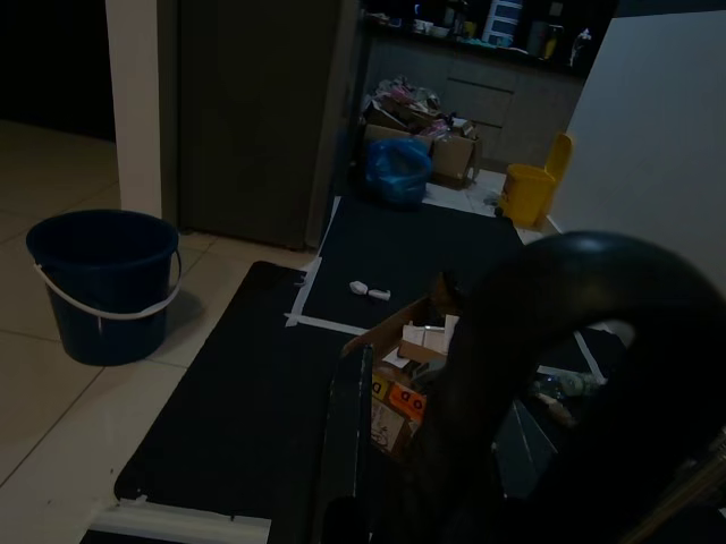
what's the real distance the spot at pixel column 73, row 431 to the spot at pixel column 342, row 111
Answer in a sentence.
The distance of the spot at pixel column 73, row 431 from the spot at pixel column 342, row 111 is about 112 cm.

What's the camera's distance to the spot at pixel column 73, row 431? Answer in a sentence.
The estimated depth of the spot at pixel column 73, row 431 from the camera is 88 cm.

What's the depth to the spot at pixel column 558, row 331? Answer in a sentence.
The spot at pixel column 558, row 331 has a depth from the camera of 4 cm.

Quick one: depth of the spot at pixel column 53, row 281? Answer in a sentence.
The distance between the camera and the spot at pixel column 53, row 281 comes out to 90 cm.

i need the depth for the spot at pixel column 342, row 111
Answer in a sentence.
Looking through the camera, the spot at pixel column 342, row 111 is about 146 cm away.

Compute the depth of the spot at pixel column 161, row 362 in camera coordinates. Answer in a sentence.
The spot at pixel column 161, row 362 lies at roughly 108 cm from the camera.

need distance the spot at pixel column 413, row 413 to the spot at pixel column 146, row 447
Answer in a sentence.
distance from the spot at pixel column 413, row 413 to the spot at pixel column 146, row 447 is roughly 52 cm

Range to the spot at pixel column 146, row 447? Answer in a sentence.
The camera is separated from the spot at pixel column 146, row 447 by 88 cm.

